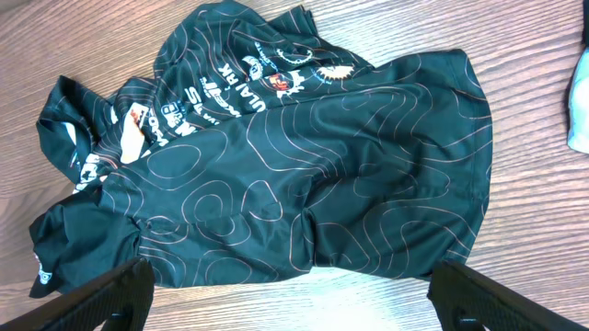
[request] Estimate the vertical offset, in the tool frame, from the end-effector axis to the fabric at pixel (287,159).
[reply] down: 6.2 cm
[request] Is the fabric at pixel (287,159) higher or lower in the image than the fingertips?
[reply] higher
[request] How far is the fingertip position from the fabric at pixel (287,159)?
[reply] 24.1 cm
